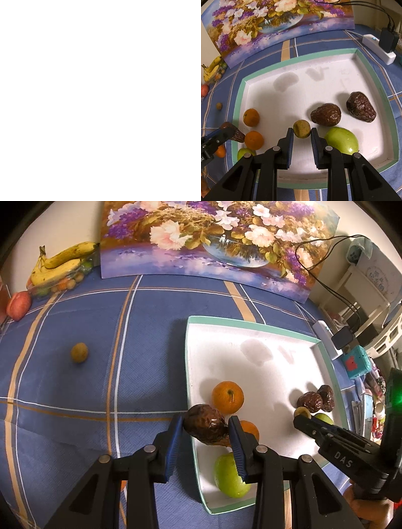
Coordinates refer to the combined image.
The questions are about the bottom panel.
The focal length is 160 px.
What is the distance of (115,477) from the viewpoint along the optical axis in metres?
0.061

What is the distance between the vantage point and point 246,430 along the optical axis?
147mm

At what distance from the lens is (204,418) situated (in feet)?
0.361

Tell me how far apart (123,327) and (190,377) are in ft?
0.408

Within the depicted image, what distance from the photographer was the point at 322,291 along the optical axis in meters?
0.415

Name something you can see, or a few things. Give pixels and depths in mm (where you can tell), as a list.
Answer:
- red fruit (18,306)
- white tray (251,322)
- small tan fruit (79,352): 149 mm
- flower painting (213,244)
- wrinkled brown fruit (205,424): 109 mm
- green fruit (228,477): 118 mm

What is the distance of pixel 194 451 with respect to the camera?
0.419ft

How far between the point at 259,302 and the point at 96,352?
0.331m

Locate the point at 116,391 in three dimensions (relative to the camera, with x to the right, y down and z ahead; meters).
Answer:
(-0.102, 0.015, 0.160)

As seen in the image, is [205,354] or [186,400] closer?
[186,400]

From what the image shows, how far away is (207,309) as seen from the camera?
245 millimetres

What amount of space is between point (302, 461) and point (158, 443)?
0.273 ft

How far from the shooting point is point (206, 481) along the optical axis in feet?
0.459

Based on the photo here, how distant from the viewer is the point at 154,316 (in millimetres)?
214

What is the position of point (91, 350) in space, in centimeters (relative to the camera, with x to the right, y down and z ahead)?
(-15.5, -3.8, 17.0)

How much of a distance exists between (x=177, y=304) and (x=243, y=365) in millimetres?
149

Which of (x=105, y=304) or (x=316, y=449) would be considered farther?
(x=105, y=304)

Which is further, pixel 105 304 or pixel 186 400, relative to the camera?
pixel 105 304
